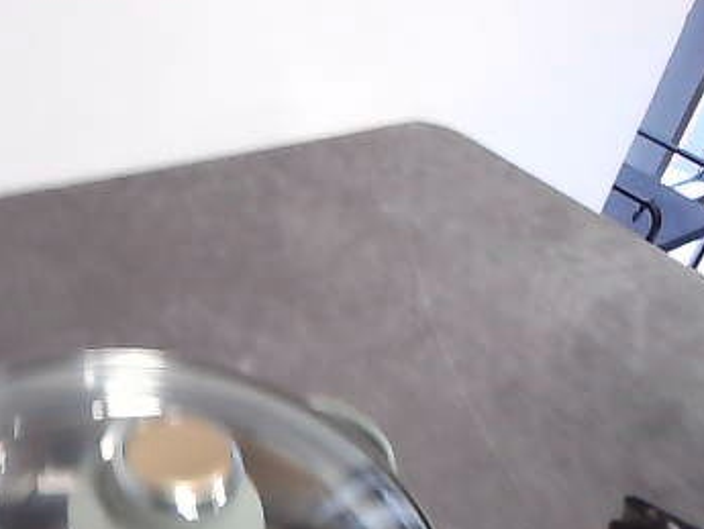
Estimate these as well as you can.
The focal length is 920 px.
camera-to-point at (x=400, y=354) distance: 74.2 cm
distance the point at (x=443, y=460) to the point at (x=400, y=354): 12.0 cm
viewer distance to the point at (x=443, y=460): 64.5 cm
3D dist the point at (x=7, y=523) to the point at (x=519, y=246): 66.9 cm
the point at (x=11, y=72) depth from viewpoint: 75.4 cm
extra depth of the point at (x=545, y=56) over the point at (x=519, y=246): 37.8 cm
the point at (x=7, y=523) distance to camera: 38.1 cm
